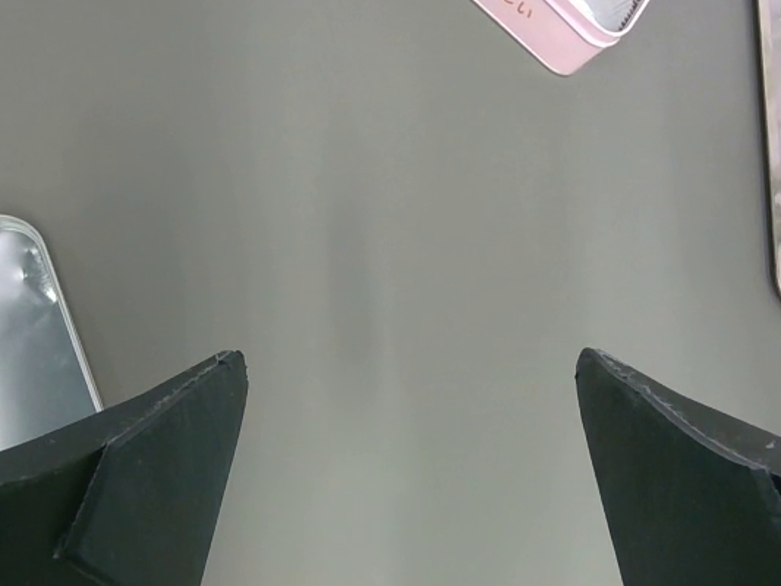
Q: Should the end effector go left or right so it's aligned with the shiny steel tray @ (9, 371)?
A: Left, I think.
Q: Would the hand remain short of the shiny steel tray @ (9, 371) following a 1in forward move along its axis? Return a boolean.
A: True
